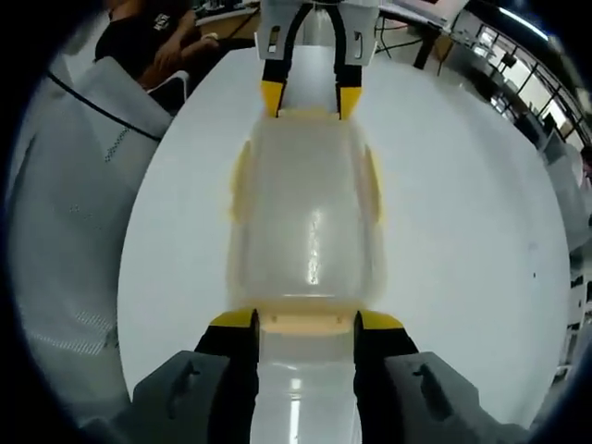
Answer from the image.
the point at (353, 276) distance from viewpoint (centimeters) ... 13
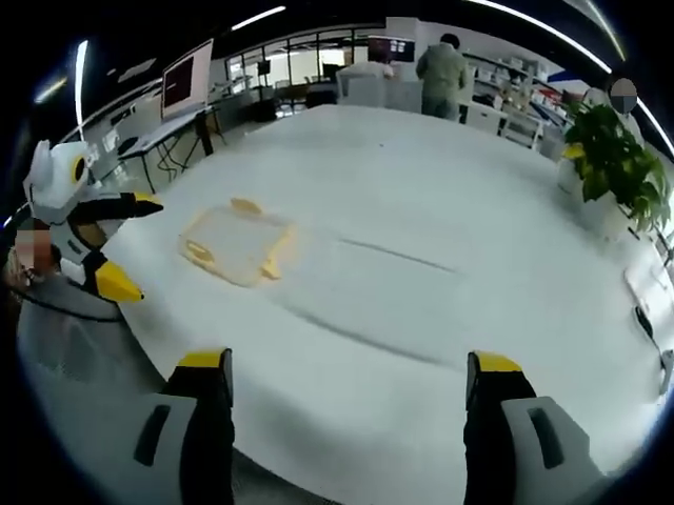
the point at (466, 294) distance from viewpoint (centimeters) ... 21
